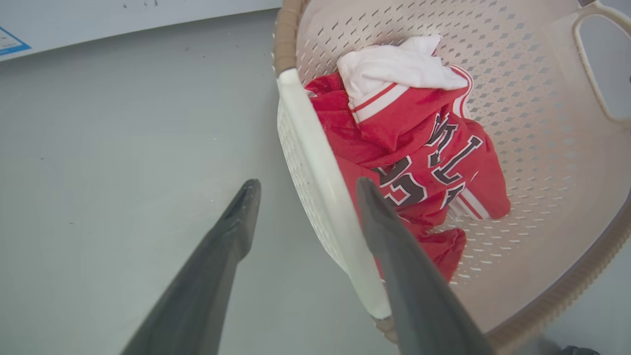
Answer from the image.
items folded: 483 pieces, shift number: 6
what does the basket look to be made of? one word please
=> plastic
If I'm looking through this camera, how far away is the red jersey located at (424, 148)?
=> about 246 mm
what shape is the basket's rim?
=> it's curved, like a big round or oval loop.
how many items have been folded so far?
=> 483 pieces
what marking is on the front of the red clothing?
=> it has big dark lettering with white outlines.
